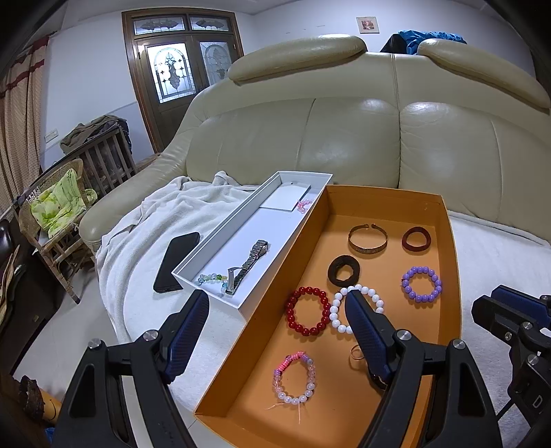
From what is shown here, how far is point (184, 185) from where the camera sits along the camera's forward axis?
0.684 m

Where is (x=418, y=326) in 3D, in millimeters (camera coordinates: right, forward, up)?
(161, 181, -101)

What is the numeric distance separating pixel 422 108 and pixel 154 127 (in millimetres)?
2863

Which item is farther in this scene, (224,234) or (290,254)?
(224,234)

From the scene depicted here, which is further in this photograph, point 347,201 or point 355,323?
point 347,201

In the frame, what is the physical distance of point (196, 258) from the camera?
323 mm

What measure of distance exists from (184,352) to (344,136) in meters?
0.503

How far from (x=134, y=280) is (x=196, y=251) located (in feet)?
0.589

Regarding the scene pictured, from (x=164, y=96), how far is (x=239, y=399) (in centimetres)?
320.4

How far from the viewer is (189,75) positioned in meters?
2.305

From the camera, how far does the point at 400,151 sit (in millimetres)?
397

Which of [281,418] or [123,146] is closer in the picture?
[281,418]

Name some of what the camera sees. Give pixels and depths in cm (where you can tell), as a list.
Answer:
- purple bead bracelet (421, 284)
- pale glass-bead bracelet (211, 278)
- long white box (210, 242): 34.4 cm
- metal watch (250, 265): 31.5 cm
- blanket (165, 210): 51.9 cm
- pink-and-pearl bracelet (294, 378)

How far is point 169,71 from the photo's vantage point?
2.017 meters

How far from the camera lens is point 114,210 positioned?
1.842ft

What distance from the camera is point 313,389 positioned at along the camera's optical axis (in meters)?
0.168

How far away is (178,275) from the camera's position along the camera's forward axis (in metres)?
0.279

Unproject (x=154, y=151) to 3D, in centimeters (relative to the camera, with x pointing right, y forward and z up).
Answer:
(-157.5, 227.7, 110.5)
